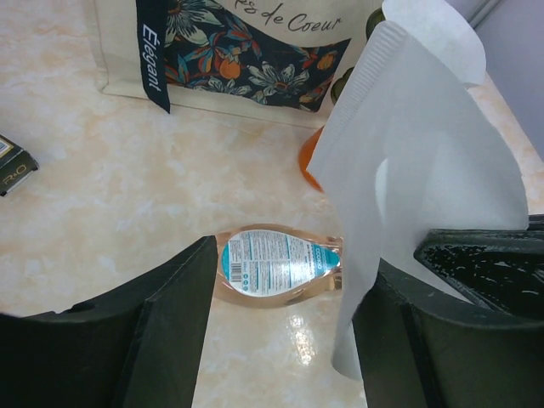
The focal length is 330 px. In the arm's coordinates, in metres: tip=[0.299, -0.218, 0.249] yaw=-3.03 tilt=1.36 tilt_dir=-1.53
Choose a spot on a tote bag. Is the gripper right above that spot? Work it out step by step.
Tote bag: pixel (265, 59)
Spot straight below the gripper: (217, 320)
Offset right in the image: about 0.016 m
Offset up in the image: about 0.258 m
Image right, in the arm's axes = (cos(yaw), sin(yaw)) = (cos(-3.03), sin(-3.03)) = (-0.994, -0.111)
Image up, in the arm's axes = (-sin(yaw), cos(yaw)) = (0.111, -0.994)
Move = offset right * image right + offset up * image up = 0.016 * (-0.994, -0.111) + 0.258 * (0.111, -0.994) = (0.013, -0.258) m
Target = tip + move = (0.299, -0.218) + (0.013, -0.258) = (0.312, -0.476) m
Length of the move = sqrt(0.013^2 + (-0.258)^2) = 0.258 m
Lined up (within 0.02 m)? 0.258 >= 0.02, so no
